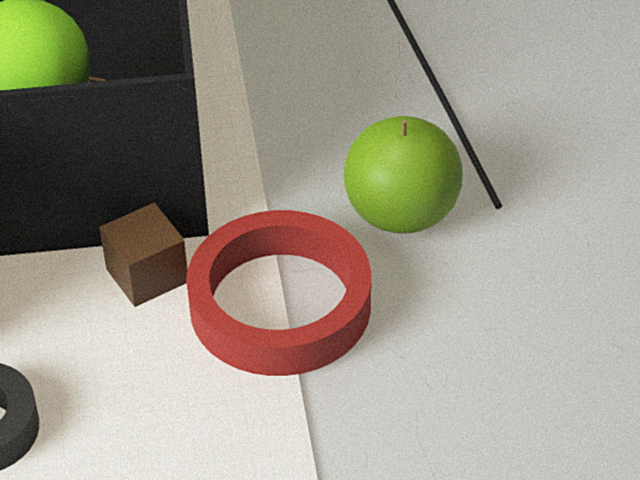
For this image, is the block @ column 144, row 254 less than 2300 mm away from the camera? (Y/N)
Answer: Y.
Camera-to-surface at column 25, row 225 range? Answer in mm. A rough figure will do.
Answer: 982
Can you tell me whether the surface at column 452, row 123 or the surface at column 126, row 82 is closer to the camera?
Answer: surface at column 126, row 82
